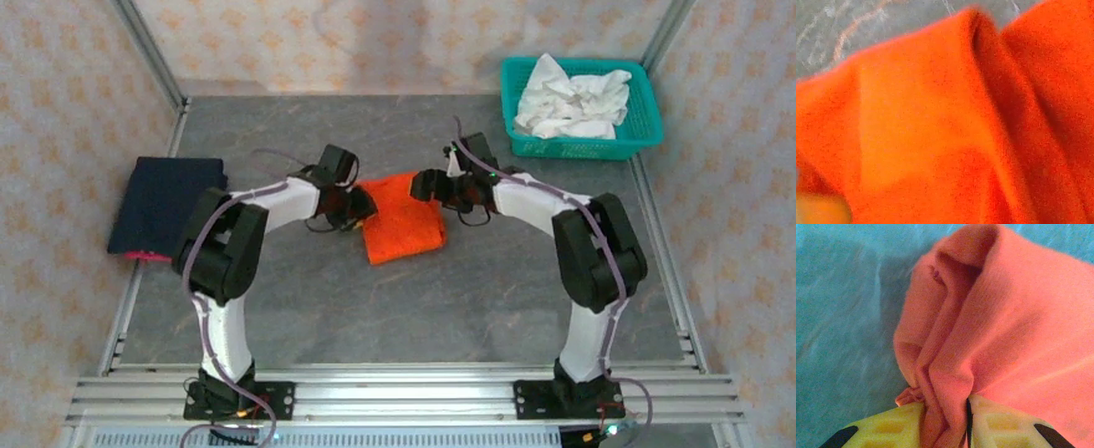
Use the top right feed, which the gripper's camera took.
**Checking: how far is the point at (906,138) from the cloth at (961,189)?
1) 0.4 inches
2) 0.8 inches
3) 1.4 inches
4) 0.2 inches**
3)

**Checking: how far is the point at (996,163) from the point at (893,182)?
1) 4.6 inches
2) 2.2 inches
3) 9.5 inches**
2)

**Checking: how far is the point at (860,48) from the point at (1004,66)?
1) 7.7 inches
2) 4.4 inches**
2)

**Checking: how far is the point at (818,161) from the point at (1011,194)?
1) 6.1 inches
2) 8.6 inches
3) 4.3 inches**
3)

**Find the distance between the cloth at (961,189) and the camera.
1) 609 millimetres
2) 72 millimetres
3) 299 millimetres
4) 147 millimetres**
4)

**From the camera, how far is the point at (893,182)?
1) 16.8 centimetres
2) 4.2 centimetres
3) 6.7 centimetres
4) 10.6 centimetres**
1)

